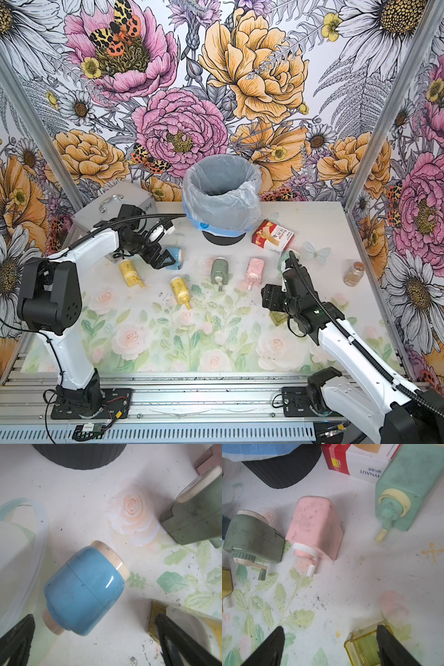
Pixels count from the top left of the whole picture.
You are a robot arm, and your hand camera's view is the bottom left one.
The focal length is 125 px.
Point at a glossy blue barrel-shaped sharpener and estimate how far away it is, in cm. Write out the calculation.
Pixel: (84, 587)
Endpoints: (58, 569), (107, 612)
Size in pixels = √((107 - 58)² + (612 - 569)²) = 65 px
Real size ≈ 5.3 cm
Distance from the camera = focal length × real size / size in pixels = 125 × 5.3 / 65 = 10.2 cm
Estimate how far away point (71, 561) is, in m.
0.10
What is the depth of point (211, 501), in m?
0.14
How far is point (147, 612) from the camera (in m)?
0.19
